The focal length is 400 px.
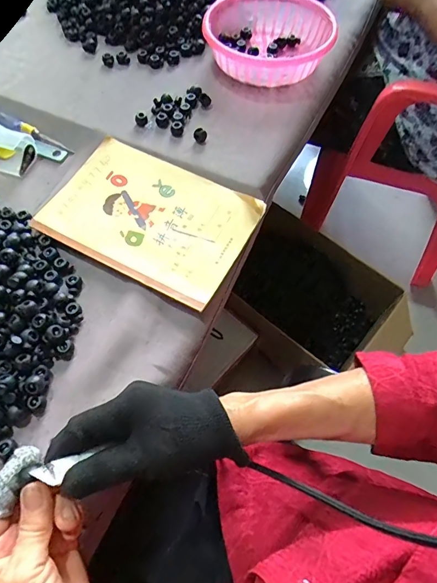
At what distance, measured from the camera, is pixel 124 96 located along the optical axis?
512 mm

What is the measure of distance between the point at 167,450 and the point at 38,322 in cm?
17.2

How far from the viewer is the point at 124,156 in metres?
0.46

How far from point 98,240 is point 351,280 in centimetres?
59.8

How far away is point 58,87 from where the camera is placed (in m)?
0.52

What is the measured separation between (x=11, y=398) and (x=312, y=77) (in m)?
0.52

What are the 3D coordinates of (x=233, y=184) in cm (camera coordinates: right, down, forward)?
(1.6, -11.9, 44.3)

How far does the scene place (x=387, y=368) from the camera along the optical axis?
327mm

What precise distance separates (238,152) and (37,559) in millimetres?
411

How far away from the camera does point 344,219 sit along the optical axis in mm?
936

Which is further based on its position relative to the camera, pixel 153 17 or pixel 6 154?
pixel 153 17

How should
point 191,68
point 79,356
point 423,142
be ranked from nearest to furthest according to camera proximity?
point 79,356, point 191,68, point 423,142

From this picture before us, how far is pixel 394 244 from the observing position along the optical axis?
1.00 meters

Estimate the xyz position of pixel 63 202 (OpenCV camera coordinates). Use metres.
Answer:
(-0.169, -0.097, 0.434)

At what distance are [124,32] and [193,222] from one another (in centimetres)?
34.0

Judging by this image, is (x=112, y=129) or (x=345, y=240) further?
(x=345, y=240)

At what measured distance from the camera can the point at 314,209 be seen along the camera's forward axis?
965mm

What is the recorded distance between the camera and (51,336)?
0.35 metres

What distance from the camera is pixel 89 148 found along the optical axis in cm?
46.8

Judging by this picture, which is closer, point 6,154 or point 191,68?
point 6,154

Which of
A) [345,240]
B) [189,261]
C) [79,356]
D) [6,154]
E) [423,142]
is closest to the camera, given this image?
[79,356]

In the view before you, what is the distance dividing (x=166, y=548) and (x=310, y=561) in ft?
0.52

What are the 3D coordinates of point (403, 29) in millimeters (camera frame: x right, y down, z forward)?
(309, -439, 670)
